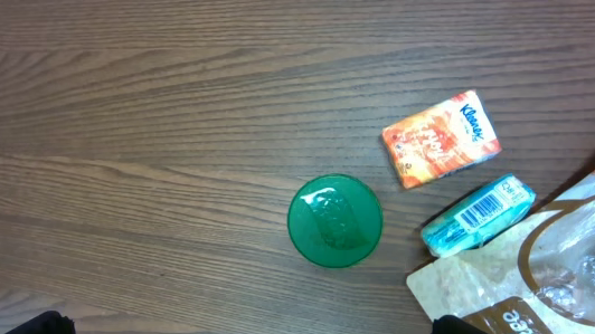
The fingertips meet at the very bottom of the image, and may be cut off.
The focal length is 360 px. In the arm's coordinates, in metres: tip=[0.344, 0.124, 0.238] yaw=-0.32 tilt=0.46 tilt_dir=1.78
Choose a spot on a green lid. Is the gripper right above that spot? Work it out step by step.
Green lid: pixel (334, 219)
Going straight down, the gripper lands at: (316, 241)
Gap right in the image ≈ 0.013 m
Gap up in the image ≈ 0.016 m
Image right, in the arm's axes = (cos(yaw), sin(yaw)) = (cos(-0.32), sin(-0.32)) = (0.949, -0.315)
Image up, in the arm's axes = (-sin(yaw), cos(yaw)) = (0.315, 0.949)
Move = gap right × image right + gap up × image up = 0.013 × (0.949, -0.315) + 0.016 × (0.315, 0.949) = (0.017, 0.011) m
Goal = tip + move = (0.344, 0.124) + (0.017, 0.011) = (0.361, 0.135) m
Length of the move = √(0.017² + 0.011²) = 0.02025 m
Lined up (within 0.02 m)? 0.02025 ≥ 0.02, so no
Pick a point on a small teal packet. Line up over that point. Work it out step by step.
Small teal packet: pixel (491, 210)
Going straight down, the gripper lands at: (316, 241)
Gap right in the image ≈ 0.119 m
Gap up in the image ≈ 0.023 m
Image right, in the arm's axes = (cos(yaw), sin(yaw)) = (cos(-0.32), sin(-0.32)) = (0.949, -0.315)
Image up, in the arm's axes = (-sin(yaw), cos(yaw)) = (0.315, 0.949)
Move = gap right × image right + gap up × image up = 0.119 × (0.949, -0.315) + 0.023 × (0.315, 0.949) = (0.120, -0.016) m
Goal = tip + move = (0.344, 0.124) + (0.120, -0.016) = (0.464, 0.108) m
Length of the move = √(0.120² + (-0.016)²) = 0.121 m
Lined up already (within 0.02 m)? 0.121 ≥ 0.02, so no
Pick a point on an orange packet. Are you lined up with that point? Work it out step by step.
Orange packet: pixel (442, 140)
Going straight down, the gripper lands at: (316, 241)
Gap right in the image ≈ 0.091 m
Gap up in the image ≈ 0.074 m
Image right, in the arm's axes = (cos(yaw), sin(yaw)) = (cos(-0.32), sin(-0.32)) = (0.949, -0.315)
Image up, in the arm's axes = (-sin(yaw), cos(yaw)) = (0.315, 0.949)
Move = gap right × image right + gap up × image up = 0.091 × (0.949, -0.315) + 0.074 × (0.315, 0.949) = (0.110, 0.042) m
Goal = tip + move = (0.344, 0.124) + (0.110, 0.042) = (0.454, 0.166) m
Length of the move = √(0.110² + 0.042²) = 0.118 m
Lined up (within 0.02 m)? 0.118 ≥ 0.02, so no
